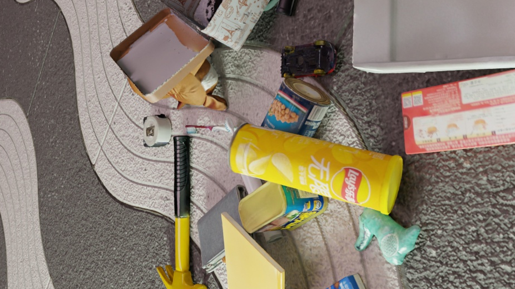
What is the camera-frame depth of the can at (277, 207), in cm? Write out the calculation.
Opposite edges: (238, 210), (328, 199)
Actual span across the line of sight ≈ 12.8 cm
Span in pixels = √((328 - 238)² + (210 - 199)²) = 91 px
Focal length ≈ 510 px
Distance = focal length × actual span / span in pixels = 510 × 12.8 / 91 = 71.7 cm
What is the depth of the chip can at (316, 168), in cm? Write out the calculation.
Opposite edges: (231, 141), (399, 187)
Actual span across the line of sight ≈ 21.9 cm
Span in pixels = √((399 - 231)² + (187 - 141)²) = 174 px
Distance = focal length × actual span / span in pixels = 510 × 21.9 / 174 = 64.2 cm
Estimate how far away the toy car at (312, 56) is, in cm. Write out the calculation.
Opposite edges: (281, 61), (337, 57)
Actual span across the line of sight ≈ 8.1 cm
Span in pixels = √((337 - 281)² + (61 - 57)²) = 56 px
Distance = focal length × actual span / span in pixels = 510 × 8.1 / 56 = 73.8 cm
